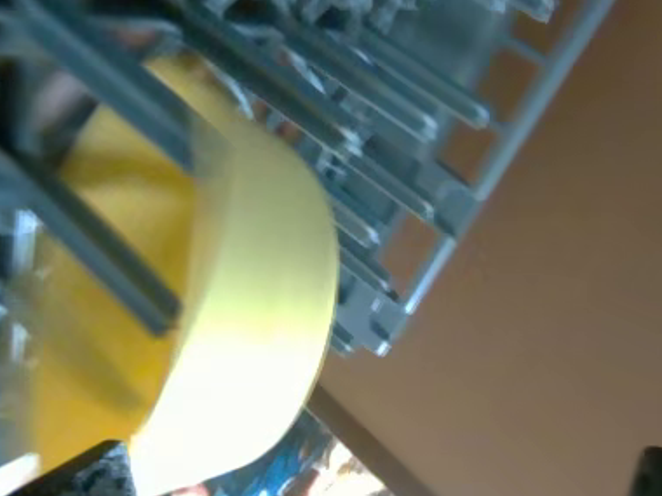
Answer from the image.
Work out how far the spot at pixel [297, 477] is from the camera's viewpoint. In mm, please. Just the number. 2241
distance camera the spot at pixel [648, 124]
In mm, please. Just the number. 391
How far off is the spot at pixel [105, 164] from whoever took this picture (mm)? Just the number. 195
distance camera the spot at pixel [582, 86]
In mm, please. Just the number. 412
